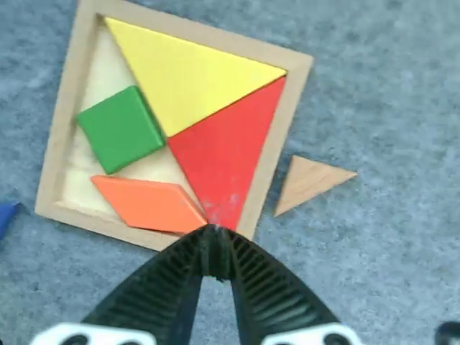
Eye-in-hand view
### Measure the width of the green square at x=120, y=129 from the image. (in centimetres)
It's about 3.7 centimetres across.

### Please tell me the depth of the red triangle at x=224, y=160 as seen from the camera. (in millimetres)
169 millimetres from the camera.

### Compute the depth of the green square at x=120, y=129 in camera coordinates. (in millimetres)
It's about 168 millimetres away.

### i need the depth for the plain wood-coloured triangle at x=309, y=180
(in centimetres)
Around 16.9 centimetres.

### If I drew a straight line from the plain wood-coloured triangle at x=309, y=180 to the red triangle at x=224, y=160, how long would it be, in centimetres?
Around 4.5 centimetres, point to point.

